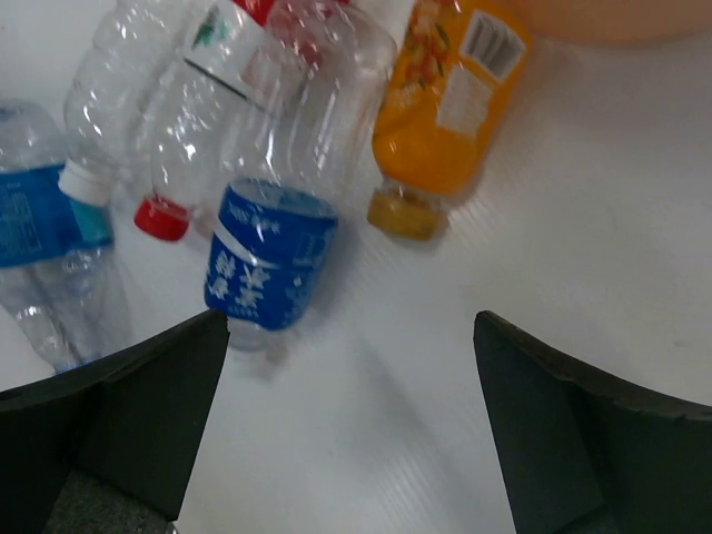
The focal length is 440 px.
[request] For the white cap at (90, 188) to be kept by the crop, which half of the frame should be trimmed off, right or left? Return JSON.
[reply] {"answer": "right"}
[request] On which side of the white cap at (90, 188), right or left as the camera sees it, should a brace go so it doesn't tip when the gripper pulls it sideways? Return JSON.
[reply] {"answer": "right"}
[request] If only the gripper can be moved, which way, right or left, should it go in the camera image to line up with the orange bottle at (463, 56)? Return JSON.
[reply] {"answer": "right"}
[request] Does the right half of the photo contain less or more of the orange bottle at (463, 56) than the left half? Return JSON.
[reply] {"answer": "more"}
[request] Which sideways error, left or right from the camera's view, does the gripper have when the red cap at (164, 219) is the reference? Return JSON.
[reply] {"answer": "right"}
